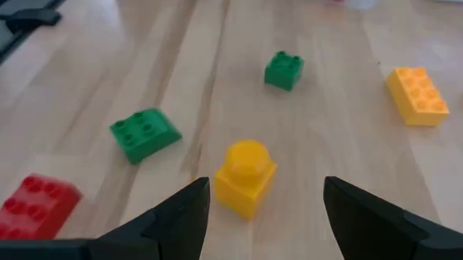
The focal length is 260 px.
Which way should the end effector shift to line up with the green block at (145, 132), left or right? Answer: Left
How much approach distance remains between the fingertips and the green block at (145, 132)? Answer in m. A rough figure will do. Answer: ~0.08m
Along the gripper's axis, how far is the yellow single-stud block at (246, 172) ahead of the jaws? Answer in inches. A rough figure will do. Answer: ~1in
